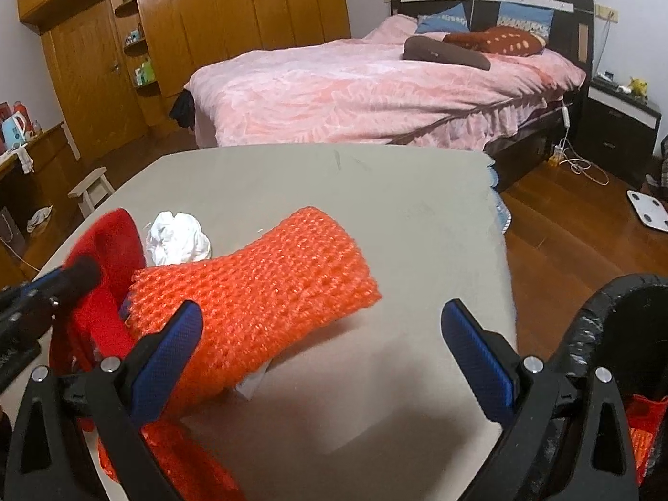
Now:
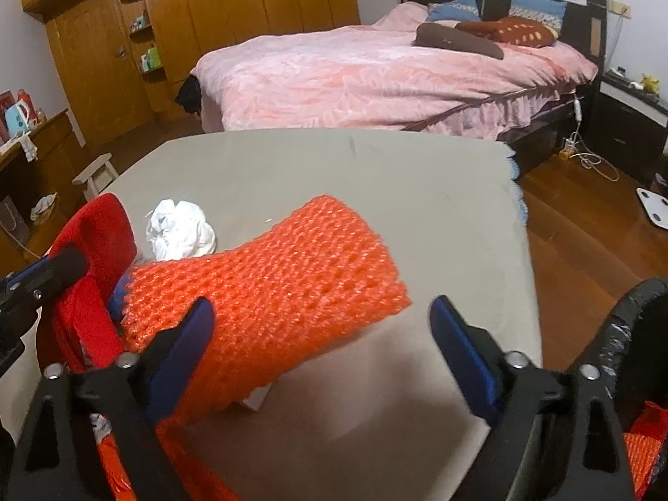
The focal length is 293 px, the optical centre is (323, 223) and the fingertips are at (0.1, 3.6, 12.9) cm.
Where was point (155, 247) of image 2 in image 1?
[155, 255]
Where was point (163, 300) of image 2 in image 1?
[165, 299]
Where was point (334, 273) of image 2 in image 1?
[314, 271]
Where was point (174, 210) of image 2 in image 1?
[172, 221]
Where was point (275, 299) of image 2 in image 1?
[264, 295]
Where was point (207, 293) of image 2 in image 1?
[204, 292]
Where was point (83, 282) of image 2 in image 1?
[97, 288]
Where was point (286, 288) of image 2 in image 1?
[273, 285]
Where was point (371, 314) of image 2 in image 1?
[346, 305]
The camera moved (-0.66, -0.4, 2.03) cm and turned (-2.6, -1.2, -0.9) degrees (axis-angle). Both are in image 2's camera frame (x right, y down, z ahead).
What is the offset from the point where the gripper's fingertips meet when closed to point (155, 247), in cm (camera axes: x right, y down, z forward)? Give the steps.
Same point in image 1: (155, 255)
Lens distortion: too large to triangulate
Depth ≈ 22.0 cm
Right of the camera ≈ -14.3 cm
Down from the camera ≈ 2.1 cm
Offset = (right, down, depth) − fingertips = (-14.3, 2.1, 22.0) − (0.1, 3.6, 12.9) = (-14.4, -1.5, 9.1) cm
Is that point where the fingertips would close? no
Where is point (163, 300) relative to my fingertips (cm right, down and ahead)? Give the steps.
Same point in image 1: (165, 299)
Lens distortion: significant, but it mostly cancels in the depth
With the camera's turn undone = (165, 299) rotated by (2.6, 1.2, 0.9) degrees = (173, 282)
Shift in y = 282 − 300 = -18 px
Pixels from centre = 282 − 223 = 59 px
Depth = (focal length × move down − pixels from centre × move ahead) / shift = (293 × (-0.4) − 59 × 2.03) / (-18) = (-117.2 − 119.77) / (-18) = -236.97 / (-18) = 13.2 cm
Right of the camera ≈ -8.3 cm
Down from the camera ≈ 4.0 cm
Offset = (right, down, depth) − fingertips = (-8.3, 4.0, 13.2) − (0.1, 3.6, 12.9) = (-8.4, 0.4, 0.3) cm
Is that point where the fingertips would close? no
